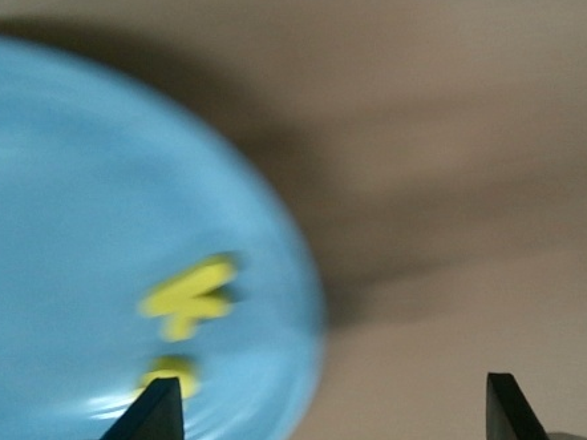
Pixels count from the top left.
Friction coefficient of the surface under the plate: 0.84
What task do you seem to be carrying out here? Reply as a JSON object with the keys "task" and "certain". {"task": "possibly picking up or placing yellow pieces on a blue plate", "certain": false}
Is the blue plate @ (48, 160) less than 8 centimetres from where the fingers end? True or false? False
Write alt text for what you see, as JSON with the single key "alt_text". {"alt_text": "Blurry close-up of yellow pieces on a round blue plate, with dark gripper fingertips at the bottom of the frame"}
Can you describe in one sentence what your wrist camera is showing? A blurry view looks down on a shiny blue plate holding yellow pieces, on a brownish surface, with two dark gripper fingertips at the bottom edge.
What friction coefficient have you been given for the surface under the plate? 0.84
